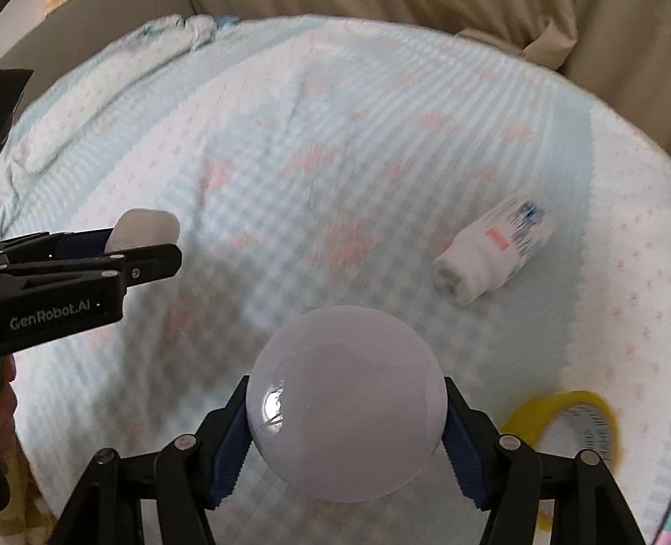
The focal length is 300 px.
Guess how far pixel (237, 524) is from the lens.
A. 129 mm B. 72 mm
A.
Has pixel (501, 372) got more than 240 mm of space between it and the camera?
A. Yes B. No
B.
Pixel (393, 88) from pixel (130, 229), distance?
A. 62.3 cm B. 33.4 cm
B.
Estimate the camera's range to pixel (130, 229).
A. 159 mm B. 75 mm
A.
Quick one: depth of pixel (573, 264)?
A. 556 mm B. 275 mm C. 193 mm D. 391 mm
C.
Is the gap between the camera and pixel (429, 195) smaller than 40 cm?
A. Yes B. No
A.
